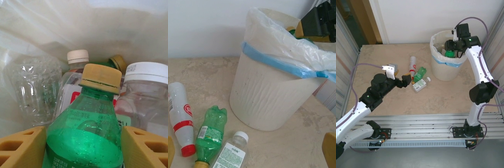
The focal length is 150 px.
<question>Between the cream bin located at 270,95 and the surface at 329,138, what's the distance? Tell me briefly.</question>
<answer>Roughly 28.3 centimeters.</answer>
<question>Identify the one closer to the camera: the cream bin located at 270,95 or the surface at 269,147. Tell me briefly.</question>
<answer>The cream bin located at 270,95.</answer>
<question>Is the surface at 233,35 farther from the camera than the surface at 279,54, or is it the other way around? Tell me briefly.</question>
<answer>The surface at 233,35, by depth.</answer>
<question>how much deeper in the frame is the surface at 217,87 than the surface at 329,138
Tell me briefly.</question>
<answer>My estimate is 47.0 centimeters.</answer>
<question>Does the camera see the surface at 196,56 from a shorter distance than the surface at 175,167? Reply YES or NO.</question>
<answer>NO</answer>
